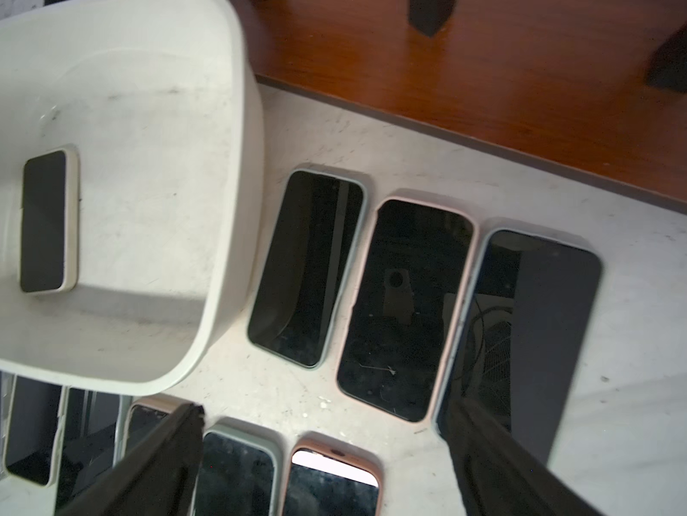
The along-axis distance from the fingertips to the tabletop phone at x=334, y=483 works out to 0.06 m.
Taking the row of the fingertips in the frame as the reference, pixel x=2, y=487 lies below it.
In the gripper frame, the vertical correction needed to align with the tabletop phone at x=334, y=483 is 0.16 m down.
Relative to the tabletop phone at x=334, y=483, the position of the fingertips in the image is higher.
